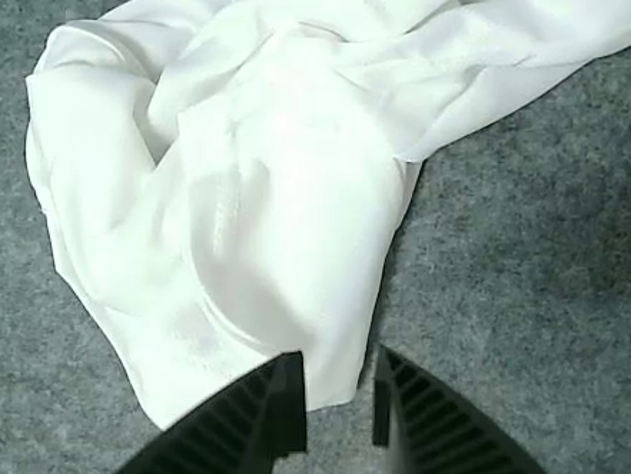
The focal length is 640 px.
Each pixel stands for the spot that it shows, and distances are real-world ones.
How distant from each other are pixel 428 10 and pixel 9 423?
0.23 metres

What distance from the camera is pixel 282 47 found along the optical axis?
0.21 metres

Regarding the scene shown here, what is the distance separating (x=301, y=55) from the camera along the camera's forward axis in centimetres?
20.3

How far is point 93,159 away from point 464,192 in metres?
0.13

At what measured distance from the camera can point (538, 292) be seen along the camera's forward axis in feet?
0.75

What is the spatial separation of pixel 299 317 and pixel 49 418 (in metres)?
0.12

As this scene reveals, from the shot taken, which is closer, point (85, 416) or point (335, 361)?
point (335, 361)

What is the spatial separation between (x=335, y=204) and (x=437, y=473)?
0.425ft

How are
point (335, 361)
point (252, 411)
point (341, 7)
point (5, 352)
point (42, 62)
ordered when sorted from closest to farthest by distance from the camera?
point (252, 411)
point (341, 7)
point (335, 361)
point (42, 62)
point (5, 352)

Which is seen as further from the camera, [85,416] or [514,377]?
[85,416]

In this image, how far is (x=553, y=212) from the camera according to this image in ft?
0.75

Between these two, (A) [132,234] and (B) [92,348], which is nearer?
(A) [132,234]

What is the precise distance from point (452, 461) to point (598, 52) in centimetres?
16.1

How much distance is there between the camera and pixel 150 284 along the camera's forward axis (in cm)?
21.3

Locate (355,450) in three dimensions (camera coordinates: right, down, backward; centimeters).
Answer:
(1.5, 7.9, -23.8)

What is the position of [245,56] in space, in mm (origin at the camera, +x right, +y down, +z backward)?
(-23, -59, -214)

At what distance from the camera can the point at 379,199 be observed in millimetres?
216

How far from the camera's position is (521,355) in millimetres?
227

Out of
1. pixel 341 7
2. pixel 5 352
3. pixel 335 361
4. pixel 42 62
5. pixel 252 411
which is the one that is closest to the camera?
pixel 252 411

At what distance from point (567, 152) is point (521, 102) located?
2.7 centimetres

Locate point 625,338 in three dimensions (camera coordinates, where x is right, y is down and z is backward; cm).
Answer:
(10.9, 3.5, -22.1)

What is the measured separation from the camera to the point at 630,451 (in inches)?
8.59

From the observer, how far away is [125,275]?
0.708 ft
